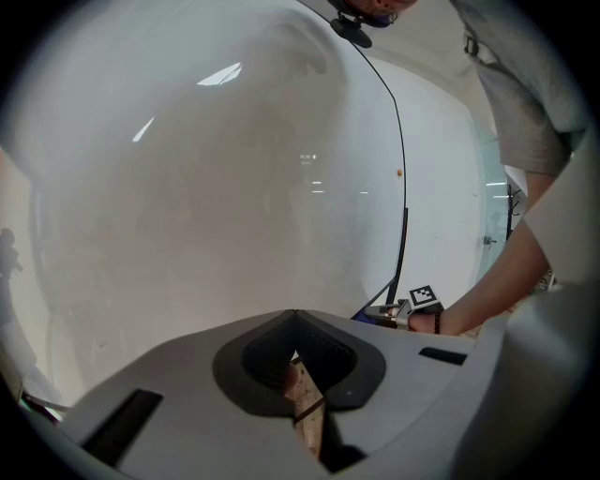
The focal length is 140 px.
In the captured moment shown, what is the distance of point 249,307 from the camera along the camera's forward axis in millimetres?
151

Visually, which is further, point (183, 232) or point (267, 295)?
point (267, 295)

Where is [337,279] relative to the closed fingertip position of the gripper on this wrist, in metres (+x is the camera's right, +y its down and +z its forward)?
(0.063, 0.019, 0.147)

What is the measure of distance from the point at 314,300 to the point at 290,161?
0.682 feet

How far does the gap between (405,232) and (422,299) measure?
41.6cm

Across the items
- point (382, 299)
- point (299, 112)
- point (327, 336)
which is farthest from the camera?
point (382, 299)

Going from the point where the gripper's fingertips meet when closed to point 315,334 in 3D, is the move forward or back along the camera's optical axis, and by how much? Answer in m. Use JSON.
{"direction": "back", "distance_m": 0.032}

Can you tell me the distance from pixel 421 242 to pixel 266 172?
1156 mm

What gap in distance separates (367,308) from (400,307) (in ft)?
0.305

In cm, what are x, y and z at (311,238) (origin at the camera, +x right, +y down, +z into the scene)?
(1.6, -0.4, 19.8)

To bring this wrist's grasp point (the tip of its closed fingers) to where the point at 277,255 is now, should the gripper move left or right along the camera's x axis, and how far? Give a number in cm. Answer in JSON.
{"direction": "left", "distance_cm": 3.5}

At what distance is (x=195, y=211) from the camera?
0.347 ft

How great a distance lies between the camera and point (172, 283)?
3.89 inches

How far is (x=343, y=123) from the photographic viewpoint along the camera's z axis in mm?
211

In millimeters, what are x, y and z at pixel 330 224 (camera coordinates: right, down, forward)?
(48, -27, 219)

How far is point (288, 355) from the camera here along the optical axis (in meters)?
0.089

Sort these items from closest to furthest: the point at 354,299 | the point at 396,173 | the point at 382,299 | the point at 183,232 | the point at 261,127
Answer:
the point at 183,232
the point at 261,127
the point at 354,299
the point at 396,173
the point at 382,299

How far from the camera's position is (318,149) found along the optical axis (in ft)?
0.597

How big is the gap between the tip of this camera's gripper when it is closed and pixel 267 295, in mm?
74

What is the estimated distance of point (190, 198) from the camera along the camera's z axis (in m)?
0.101

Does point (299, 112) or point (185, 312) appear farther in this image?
point (299, 112)

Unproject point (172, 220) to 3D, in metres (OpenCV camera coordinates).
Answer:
(-0.106, -0.017, 0.095)

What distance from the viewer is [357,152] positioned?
9.76 inches

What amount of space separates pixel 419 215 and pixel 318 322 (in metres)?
1.124

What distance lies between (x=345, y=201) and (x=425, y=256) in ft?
3.542

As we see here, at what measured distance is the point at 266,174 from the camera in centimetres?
14.2

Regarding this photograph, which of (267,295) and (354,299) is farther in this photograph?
(354,299)
